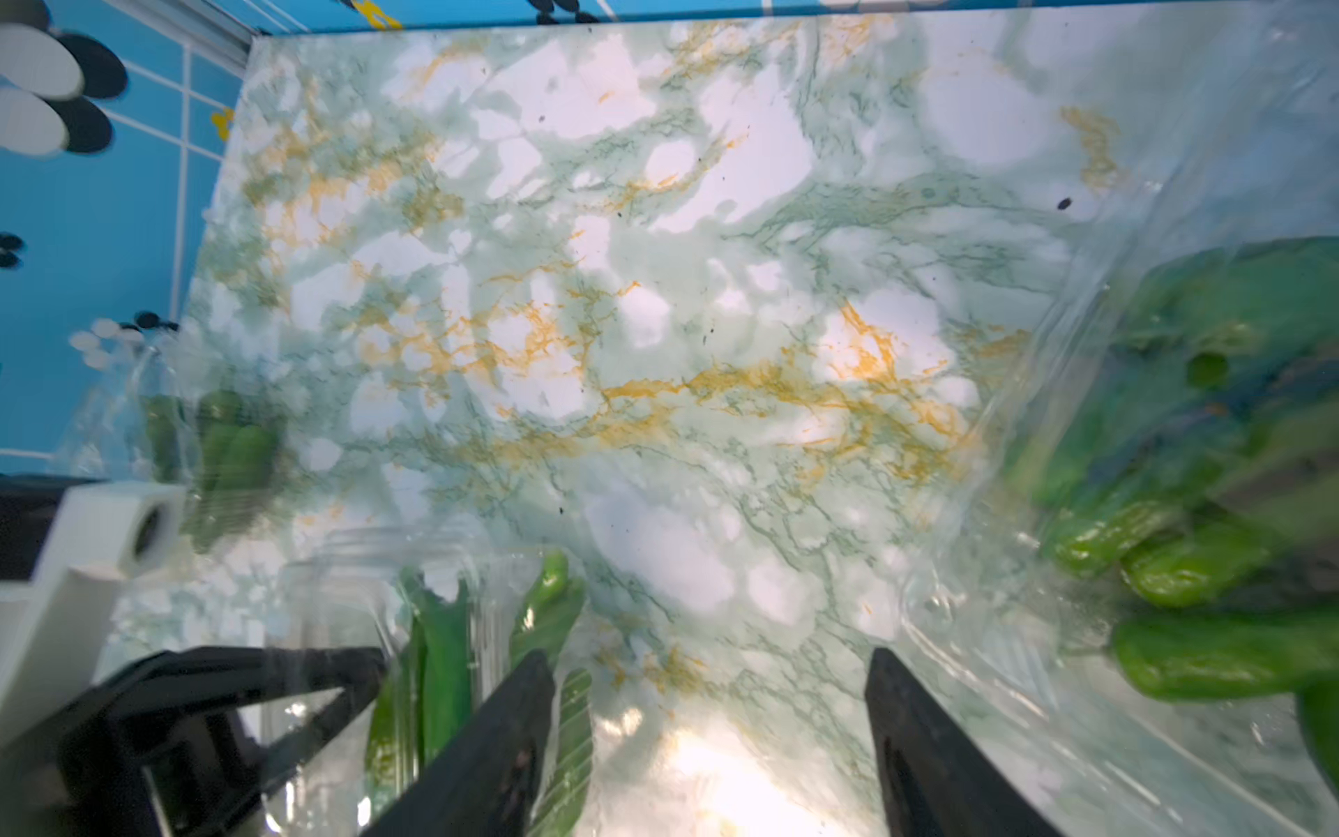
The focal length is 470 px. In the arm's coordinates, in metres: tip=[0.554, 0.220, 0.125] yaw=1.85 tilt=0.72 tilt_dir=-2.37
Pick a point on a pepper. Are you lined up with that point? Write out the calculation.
Pepper: pixel (1183, 655)
Going straight down, the gripper lands at: (792, 584)
Offset right in the picture ≈ 0.108 m
Offset up in the picture ≈ -0.005 m
Picture right, in the arm's axes = (cos(yaw), sin(yaw)) = (cos(1.85), sin(1.85)) = (-0.276, 0.961)
Picture up, in the arm's axes = (-sin(yaw), cos(yaw)) = (-0.961, -0.276)
Move = offset right × picture right + offset up × picture up = 0.108 × (-0.276, 0.961) + (-0.005) × (-0.961, -0.276) = (-0.025, 0.105) m
Goal = tip + move = (0.554, 0.220) + (-0.025, 0.105) = (0.529, 0.325) m
Distance to move = √((-0.025)² + 0.105²) = 0.108 m
Lined up (within 0.02 m)? 0.108 ≥ 0.02, so no
